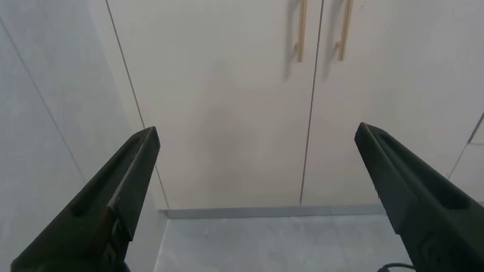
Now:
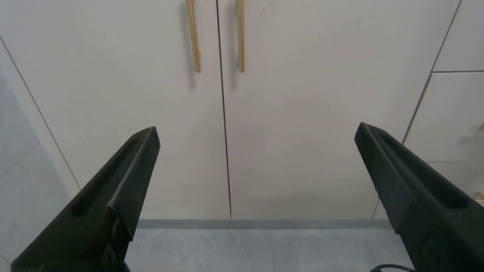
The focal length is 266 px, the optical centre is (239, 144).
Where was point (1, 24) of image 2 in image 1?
[120, 21]
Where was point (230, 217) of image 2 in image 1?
[299, 204]
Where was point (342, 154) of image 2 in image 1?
[413, 138]
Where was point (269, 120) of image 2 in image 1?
[352, 106]
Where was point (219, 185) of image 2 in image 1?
[293, 172]
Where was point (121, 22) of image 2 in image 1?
[233, 16]
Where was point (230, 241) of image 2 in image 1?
[295, 228]
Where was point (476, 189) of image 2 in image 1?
out of view
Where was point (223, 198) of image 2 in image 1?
[294, 185]
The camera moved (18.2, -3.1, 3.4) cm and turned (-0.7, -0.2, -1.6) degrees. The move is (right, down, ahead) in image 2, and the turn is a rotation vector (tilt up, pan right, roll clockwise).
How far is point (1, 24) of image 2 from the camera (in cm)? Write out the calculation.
In image 1: (120, 21)
Lens distortion: small
Corrected for the turn = (120, 21) rotated by (0.7, 0.2, 1.6) degrees = (124, 14)
Shift in x = 124 − 1 = 123 px
Pixels from centre = 124 − 239 = -115 px
Depth = (focal length × move right − pixels from centre × move ahead) ÷ shift = (266 × 18.2 − (-115) × 3.4) ÷ 123 = (4841.2 − (-391)) ÷ 123 = 5232.2 ÷ 123 = 42.5 cm
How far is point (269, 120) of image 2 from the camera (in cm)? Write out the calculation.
In image 1: (352, 106)
Lens distortion: small
Corrected for the turn = (352, 106) rotated by (0.7, 0.2, 1.6) degrees = (354, 106)
Shift in x = 354 − 269 = 85 px
Pixels from centre = 354 − 239 = 115 px
Depth = (focal length × move right − pixels from centre × move ahead) ÷ shift = (266 × 18.2 − 115 × 3.4) ÷ 85 = (4841.2 − 391) ÷ 85 = 4450.2 ÷ 85 = 52.4 cm
